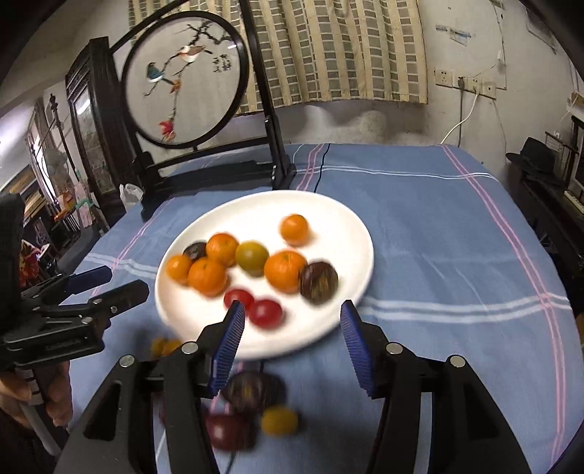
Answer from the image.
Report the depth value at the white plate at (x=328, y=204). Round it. Close to 30 cm.
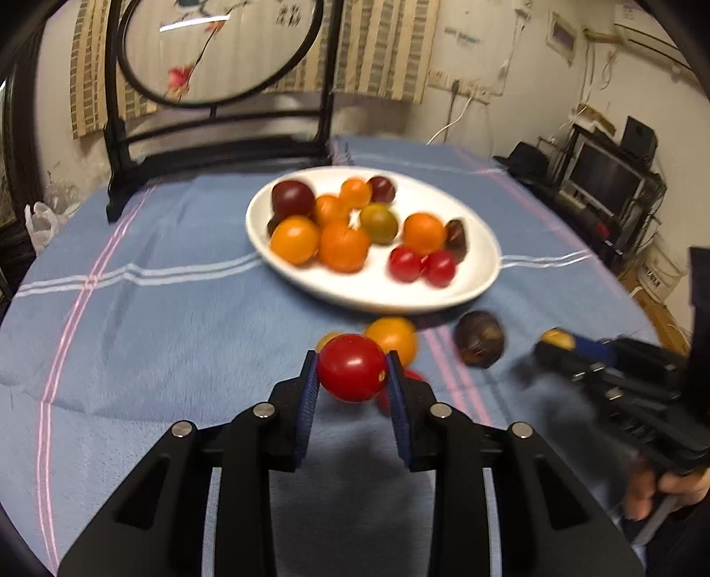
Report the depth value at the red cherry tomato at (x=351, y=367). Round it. Close to 10 cm.
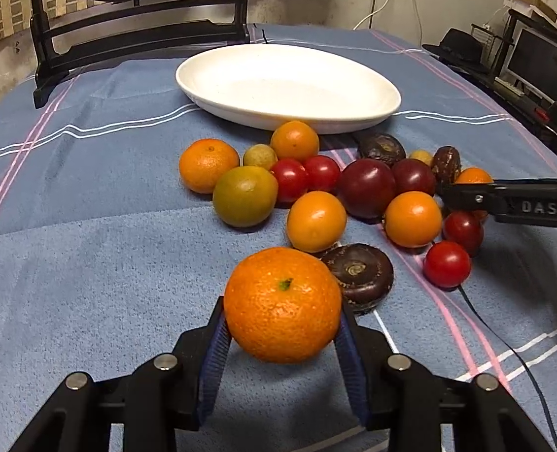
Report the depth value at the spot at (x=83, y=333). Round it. Close to 13 cm.
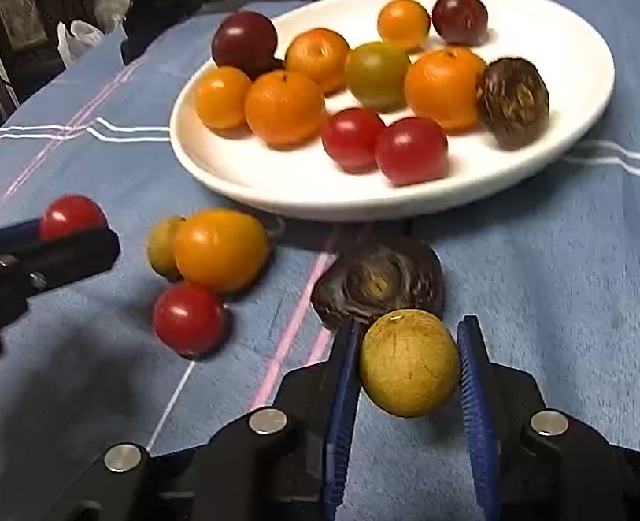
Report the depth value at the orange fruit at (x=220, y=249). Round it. Close to 20 cm.
